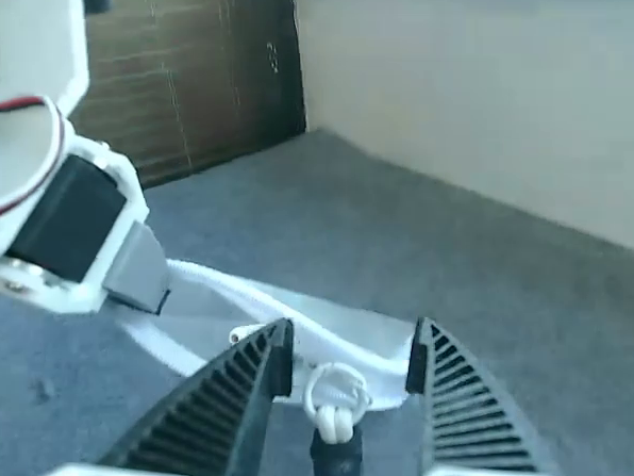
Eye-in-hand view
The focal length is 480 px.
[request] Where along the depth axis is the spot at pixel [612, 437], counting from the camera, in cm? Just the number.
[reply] 28.0
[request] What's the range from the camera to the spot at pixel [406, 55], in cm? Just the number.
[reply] 55.4
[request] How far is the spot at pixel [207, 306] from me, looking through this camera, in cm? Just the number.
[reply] 19.4
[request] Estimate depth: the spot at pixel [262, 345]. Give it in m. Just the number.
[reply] 0.119
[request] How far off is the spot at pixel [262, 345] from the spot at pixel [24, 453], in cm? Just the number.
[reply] 29.5
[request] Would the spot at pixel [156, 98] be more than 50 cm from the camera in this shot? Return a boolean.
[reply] True
